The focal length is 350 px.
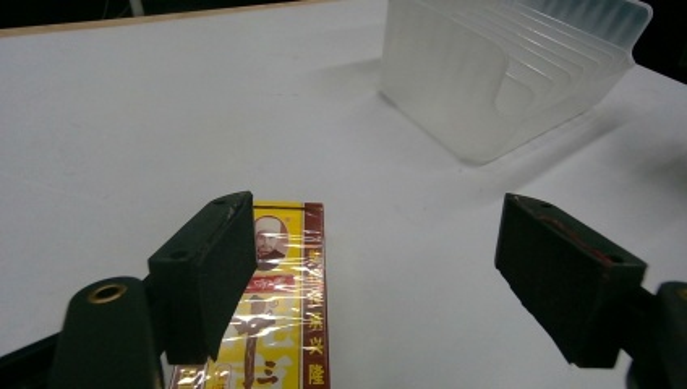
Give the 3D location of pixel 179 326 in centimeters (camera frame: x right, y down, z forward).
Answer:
(-3.3, 2.6, 6.9)

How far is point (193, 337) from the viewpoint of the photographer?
7.0cm

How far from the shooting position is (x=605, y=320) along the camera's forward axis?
0.068 metres

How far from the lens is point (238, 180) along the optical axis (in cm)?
31.2

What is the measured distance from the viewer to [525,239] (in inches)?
3.36

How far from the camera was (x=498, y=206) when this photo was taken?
33.5 cm

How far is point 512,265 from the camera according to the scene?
9.2 centimetres

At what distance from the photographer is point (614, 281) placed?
6.6 cm

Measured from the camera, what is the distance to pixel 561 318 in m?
0.076

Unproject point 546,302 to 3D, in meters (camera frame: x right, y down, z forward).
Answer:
(0.047, 0.025, 0.080)

